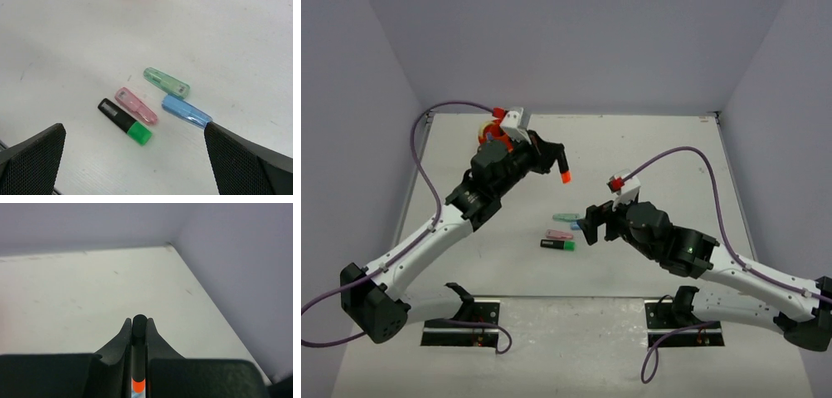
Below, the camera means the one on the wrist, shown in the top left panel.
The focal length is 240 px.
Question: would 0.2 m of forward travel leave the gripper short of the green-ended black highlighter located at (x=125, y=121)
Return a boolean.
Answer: False

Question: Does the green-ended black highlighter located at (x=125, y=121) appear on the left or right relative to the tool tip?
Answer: Left

